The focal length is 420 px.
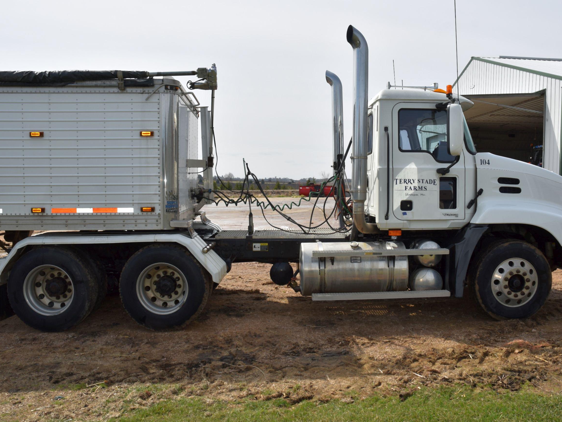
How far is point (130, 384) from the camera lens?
4149 mm

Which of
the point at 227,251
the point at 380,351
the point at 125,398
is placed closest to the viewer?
the point at 125,398

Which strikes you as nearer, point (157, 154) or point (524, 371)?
point (524, 371)

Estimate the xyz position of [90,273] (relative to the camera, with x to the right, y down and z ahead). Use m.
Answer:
(-2.46, 0.81, 5.52)

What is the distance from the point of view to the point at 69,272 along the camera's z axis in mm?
5416

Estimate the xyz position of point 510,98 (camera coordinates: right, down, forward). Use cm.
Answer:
(993, -486, 1819)

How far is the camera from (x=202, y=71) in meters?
5.68

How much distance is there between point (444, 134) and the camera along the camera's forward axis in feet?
18.4

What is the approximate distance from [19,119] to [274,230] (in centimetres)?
372

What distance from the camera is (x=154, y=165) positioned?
533 centimetres

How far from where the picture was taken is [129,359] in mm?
4762

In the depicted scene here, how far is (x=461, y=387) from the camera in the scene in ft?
13.0

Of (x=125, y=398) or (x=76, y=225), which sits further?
(x=76, y=225)

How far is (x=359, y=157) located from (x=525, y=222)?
2.32 metres

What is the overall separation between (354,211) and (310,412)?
2834 mm

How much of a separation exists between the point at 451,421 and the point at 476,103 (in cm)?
1828

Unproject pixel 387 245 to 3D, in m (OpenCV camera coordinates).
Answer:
(1.47, 0.48, 5.82)

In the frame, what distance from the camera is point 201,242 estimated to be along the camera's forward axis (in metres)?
5.64

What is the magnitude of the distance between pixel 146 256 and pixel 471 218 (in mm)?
4299

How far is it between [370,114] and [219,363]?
12.5ft

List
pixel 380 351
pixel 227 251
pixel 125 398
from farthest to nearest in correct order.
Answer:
pixel 227 251
pixel 380 351
pixel 125 398

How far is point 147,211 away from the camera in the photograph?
536cm
